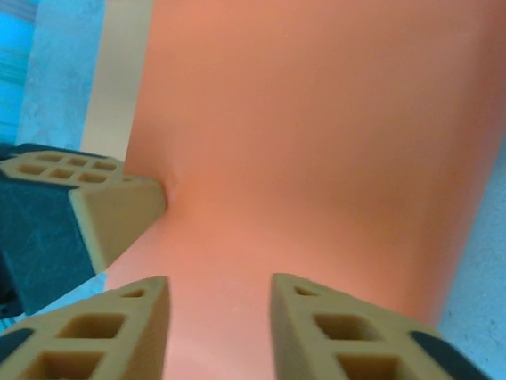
Compute the lateral displacement of the paper at [310, 130] from the center of the fingertips. [centimeters] right by 3.3cm
The paper at [310, 130] relative to the end effector axis, up/down, as seen from the wrist camera in centimeters? up by 2.4cm
Estimate depth: the paper at [310, 130]. [centimeters] approx. 13.4cm
